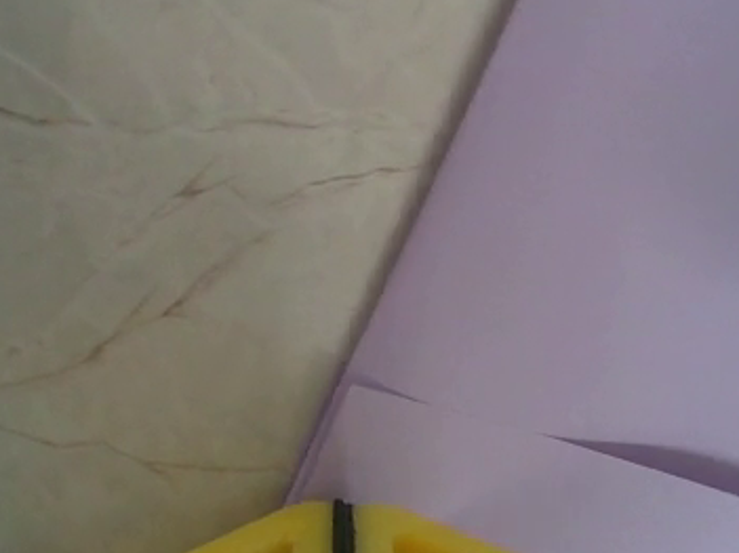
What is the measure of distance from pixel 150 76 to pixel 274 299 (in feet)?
0.09

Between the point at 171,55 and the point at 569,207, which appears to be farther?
the point at 569,207

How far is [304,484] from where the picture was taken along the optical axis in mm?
95

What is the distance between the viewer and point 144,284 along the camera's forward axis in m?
0.08

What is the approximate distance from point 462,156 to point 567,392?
0.04m

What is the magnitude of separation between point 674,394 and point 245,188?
75 millimetres

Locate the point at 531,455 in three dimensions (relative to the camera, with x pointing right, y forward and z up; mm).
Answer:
(21, 112, -24)

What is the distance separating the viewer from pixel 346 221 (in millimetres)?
91

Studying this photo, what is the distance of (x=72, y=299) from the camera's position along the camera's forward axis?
7.9 cm

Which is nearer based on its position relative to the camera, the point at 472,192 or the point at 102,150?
the point at 102,150

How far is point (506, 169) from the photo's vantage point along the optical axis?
0.331ft

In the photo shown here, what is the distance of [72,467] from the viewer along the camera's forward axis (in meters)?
0.08

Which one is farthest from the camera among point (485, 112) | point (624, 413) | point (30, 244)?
point (624, 413)

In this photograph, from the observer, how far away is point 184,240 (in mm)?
83

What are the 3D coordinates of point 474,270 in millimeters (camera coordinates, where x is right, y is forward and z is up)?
(13, 101, 1)

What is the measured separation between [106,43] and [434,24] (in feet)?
0.12

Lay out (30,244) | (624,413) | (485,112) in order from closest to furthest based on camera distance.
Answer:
(30,244)
(485,112)
(624,413)

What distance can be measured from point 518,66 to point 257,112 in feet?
0.11

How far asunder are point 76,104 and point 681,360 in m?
0.09

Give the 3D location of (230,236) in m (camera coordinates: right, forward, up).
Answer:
(-0.014, 0.085, 0.004)

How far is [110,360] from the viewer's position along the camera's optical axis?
0.268 feet

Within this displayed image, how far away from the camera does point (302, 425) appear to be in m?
0.09
